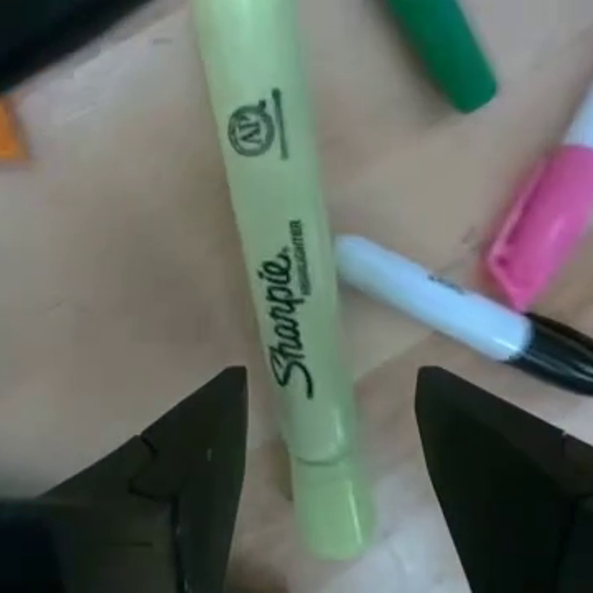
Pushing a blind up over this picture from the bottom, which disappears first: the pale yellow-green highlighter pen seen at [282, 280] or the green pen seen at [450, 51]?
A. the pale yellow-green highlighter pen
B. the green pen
A
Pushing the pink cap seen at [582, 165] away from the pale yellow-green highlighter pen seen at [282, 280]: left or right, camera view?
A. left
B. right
B
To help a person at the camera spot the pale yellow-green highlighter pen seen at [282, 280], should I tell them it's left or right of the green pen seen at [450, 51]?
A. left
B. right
A
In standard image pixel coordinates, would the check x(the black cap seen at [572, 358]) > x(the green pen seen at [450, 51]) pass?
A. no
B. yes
B
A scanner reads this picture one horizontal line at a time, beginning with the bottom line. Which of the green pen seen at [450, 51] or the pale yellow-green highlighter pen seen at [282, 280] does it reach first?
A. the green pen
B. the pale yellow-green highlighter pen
B
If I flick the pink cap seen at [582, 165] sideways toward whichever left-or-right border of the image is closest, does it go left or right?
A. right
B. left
A
